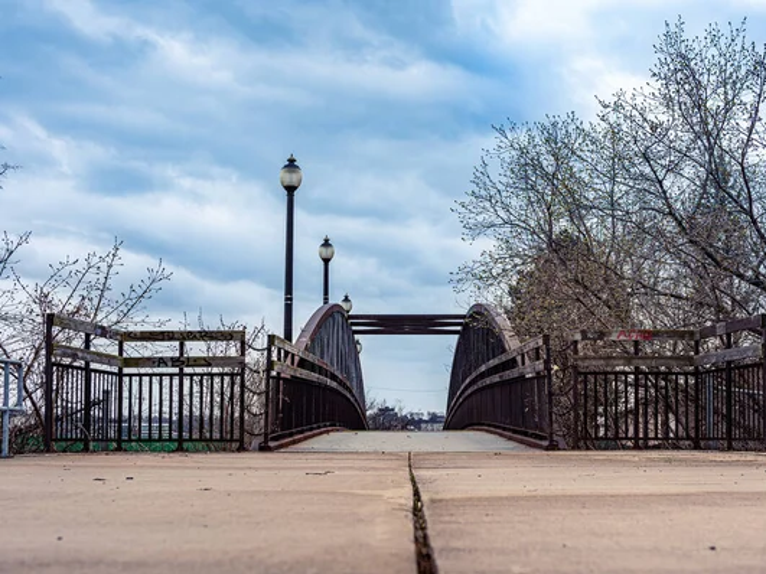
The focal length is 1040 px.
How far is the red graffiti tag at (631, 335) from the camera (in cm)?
1142.2
